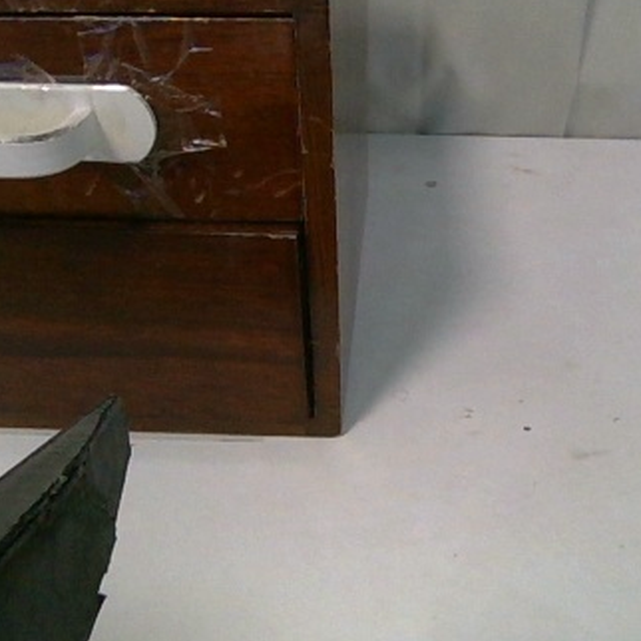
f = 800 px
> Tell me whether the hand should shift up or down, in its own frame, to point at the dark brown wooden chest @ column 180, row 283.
Down.
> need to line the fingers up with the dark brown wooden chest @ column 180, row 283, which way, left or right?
Left.
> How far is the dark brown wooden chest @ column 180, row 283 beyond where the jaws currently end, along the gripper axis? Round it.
19 cm.
